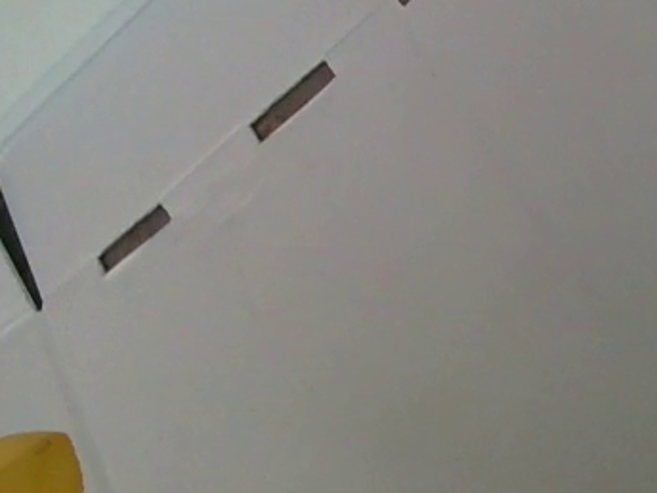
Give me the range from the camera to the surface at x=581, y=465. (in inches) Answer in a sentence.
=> It's about 4.3in away.
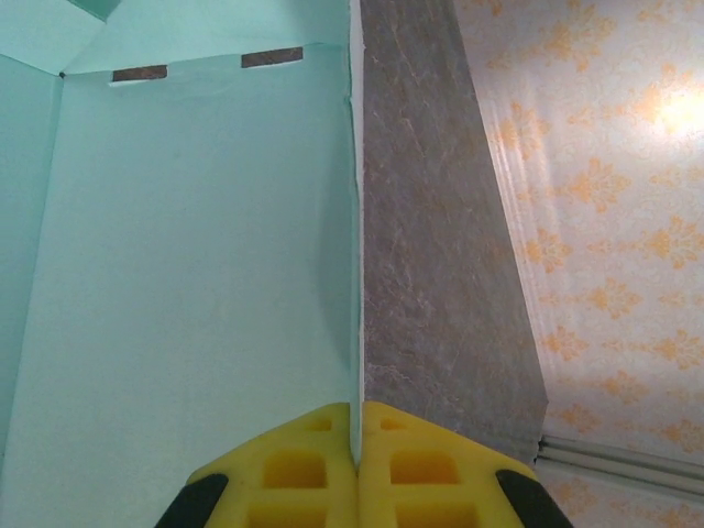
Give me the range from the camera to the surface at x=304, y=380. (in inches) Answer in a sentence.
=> It's about 4.5in away.
